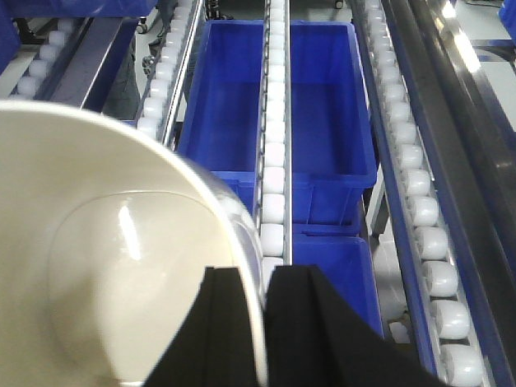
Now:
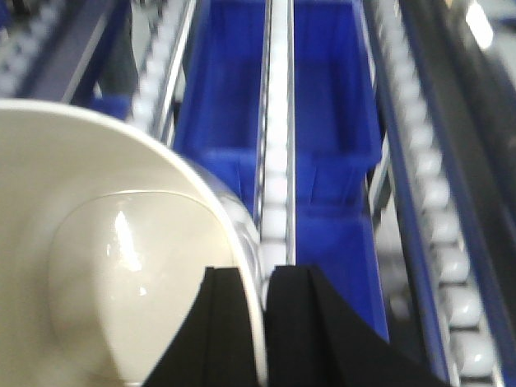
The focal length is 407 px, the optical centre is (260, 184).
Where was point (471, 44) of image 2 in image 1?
[458, 68]
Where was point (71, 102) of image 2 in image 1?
hidden
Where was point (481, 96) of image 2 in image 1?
[468, 118]
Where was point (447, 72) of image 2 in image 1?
[436, 96]
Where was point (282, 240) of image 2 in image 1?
[280, 255]
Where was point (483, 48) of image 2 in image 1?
[470, 73]
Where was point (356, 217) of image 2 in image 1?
[353, 238]
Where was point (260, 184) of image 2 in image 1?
[258, 199]
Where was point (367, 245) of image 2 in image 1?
[364, 266]
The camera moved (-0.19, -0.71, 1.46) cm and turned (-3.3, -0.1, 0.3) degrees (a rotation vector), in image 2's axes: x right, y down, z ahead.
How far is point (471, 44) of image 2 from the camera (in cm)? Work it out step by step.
Match in image 1: (458, 68)
Lens distortion: small
Without the rotation = (458, 68) rotated by (3.3, 0.1, -0.3) degrees = (462, 41)
Shift in x = 462 - 471 = -9 px, too small to triangulate
Estimated depth ≈ 47.1 cm
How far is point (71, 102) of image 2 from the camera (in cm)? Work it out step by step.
Match in image 1: hidden, so can't triangulate
Estimated depth ≈ 42.4 cm
